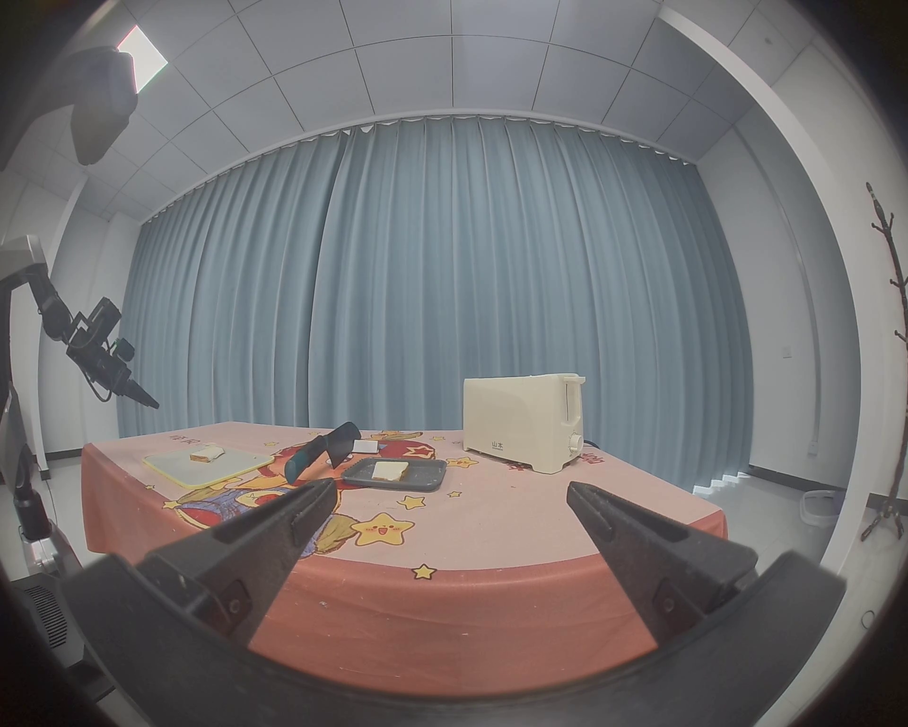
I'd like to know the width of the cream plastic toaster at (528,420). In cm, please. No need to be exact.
15cm
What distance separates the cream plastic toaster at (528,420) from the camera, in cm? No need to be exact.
40cm
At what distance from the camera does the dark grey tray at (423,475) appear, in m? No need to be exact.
0.37m
